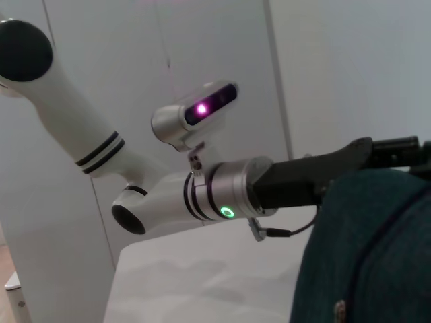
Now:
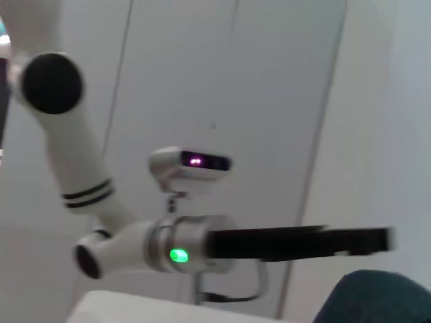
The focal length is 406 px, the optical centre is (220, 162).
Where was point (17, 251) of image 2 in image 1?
[42, 247]
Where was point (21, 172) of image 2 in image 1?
[10, 178]
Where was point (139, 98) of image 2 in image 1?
[87, 63]
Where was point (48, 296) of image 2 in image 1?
[88, 274]
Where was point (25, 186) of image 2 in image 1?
[21, 188]
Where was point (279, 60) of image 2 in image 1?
out of view
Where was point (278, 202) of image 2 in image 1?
[258, 110]
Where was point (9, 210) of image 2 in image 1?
[17, 216]
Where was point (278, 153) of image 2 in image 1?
[241, 64]
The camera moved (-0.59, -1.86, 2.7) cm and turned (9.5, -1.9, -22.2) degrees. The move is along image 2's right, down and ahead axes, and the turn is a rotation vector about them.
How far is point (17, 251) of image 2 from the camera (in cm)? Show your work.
Same point in image 1: (42, 247)
Lens distortion: small
With the camera's turn undone = (42, 247) rotated by (-9.5, 1.9, 22.2) degrees = (20, 242)
Disparity in y = 242 - 251 = -9 px, too small to triangulate
Depth ≈ 142.6 cm
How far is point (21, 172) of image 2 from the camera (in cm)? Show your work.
Same point in image 1: (10, 178)
Lens distortion: small
With the camera's turn undone = (10, 178) rotated by (-9.5, 1.9, 22.2) degrees = (22, 166)
Disparity in y = 166 - 172 = -6 px, too small to triangulate
Depth ≈ 143.1 cm
